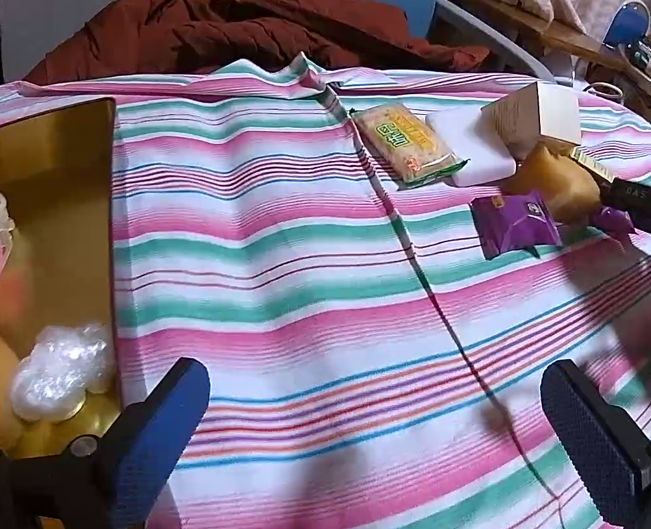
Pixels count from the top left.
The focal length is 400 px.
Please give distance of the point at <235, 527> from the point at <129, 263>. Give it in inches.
6.2 in
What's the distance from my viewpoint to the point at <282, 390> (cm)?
19.2 cm
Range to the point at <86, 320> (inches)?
7.8 in
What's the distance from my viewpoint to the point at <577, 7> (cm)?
112.0 cm
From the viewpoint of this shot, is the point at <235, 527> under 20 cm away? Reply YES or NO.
YES
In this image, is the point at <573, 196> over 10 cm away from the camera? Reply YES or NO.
YES
